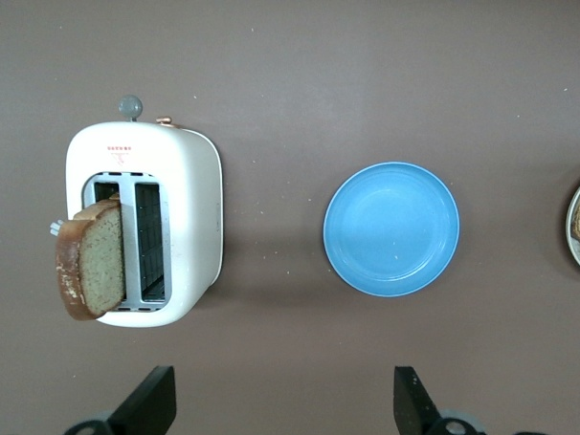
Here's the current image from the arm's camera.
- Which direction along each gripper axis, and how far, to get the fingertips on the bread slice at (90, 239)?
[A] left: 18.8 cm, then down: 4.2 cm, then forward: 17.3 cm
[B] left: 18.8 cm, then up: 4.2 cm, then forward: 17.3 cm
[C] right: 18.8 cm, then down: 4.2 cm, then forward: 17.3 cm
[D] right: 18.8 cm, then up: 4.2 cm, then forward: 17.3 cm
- B
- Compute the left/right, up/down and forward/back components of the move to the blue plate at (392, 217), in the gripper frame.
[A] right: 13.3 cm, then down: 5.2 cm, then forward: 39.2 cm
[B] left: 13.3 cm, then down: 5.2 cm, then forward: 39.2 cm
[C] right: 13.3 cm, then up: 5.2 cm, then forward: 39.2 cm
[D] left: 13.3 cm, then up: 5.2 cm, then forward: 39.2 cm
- C
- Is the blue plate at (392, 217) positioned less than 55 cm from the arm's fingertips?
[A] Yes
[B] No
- A
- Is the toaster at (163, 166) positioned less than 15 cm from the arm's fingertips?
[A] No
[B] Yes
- A
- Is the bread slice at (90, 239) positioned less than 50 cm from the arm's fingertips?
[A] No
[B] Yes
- B
